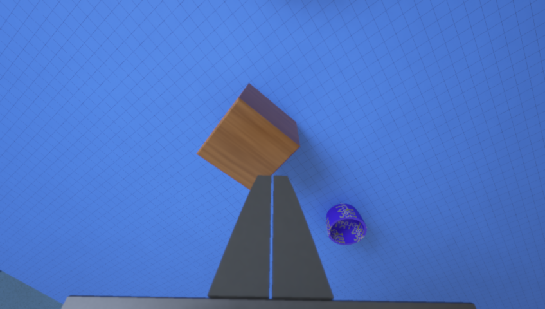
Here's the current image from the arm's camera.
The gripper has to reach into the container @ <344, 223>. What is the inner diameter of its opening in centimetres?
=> 3.3 cm
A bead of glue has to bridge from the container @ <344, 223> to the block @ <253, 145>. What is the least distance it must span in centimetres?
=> 8.7 cm
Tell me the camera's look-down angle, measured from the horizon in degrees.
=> 62°
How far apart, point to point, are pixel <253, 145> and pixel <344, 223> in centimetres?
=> 14.5 cm
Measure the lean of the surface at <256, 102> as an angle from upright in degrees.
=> 0°
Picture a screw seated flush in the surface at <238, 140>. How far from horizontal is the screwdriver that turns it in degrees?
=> 90°
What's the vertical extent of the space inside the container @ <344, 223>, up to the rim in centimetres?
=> 1.6 cm
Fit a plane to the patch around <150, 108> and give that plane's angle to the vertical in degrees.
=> 90°
